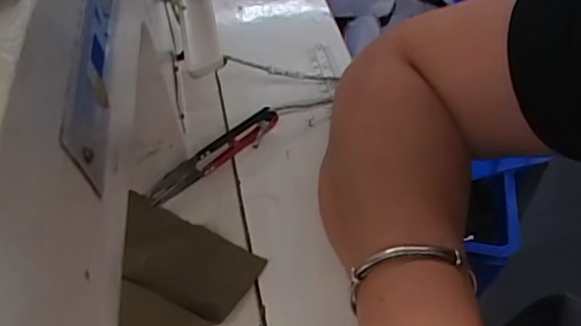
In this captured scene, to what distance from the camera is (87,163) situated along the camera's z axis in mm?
144

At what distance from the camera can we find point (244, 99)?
457 mm

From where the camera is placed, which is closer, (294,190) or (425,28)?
(425,28)

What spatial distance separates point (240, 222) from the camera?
35.7 cm

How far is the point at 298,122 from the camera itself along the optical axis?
0.413 meters

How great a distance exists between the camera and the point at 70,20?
16.3cm

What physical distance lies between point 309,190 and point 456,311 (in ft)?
0.475

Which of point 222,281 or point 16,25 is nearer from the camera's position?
point 16,25

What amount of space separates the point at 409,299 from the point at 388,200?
3.86 inches

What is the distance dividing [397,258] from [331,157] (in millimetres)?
98

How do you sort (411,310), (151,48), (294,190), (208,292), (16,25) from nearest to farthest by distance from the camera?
(16,25) → (411,310) → (151,48) → (208,292) → (294,190)

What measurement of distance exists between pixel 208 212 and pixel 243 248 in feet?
0.112

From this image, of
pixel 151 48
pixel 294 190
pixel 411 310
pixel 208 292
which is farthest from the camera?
pixel 294 190

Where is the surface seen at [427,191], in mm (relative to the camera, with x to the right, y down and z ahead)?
(82, 17, 336)

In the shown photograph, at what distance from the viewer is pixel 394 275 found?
0.263 metres

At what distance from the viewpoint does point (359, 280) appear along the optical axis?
0.276 meters

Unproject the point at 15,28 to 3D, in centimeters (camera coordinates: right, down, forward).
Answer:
(-6.6, -3.2, 13.4)

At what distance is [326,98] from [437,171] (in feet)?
0.440

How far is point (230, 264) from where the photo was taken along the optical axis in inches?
13.41

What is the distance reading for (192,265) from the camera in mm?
340

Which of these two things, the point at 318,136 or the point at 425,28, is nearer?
the point at 425,28

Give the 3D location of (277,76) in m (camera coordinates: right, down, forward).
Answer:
(-0.010, -0.068, 0.434)

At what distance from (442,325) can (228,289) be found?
13.2 centimetres
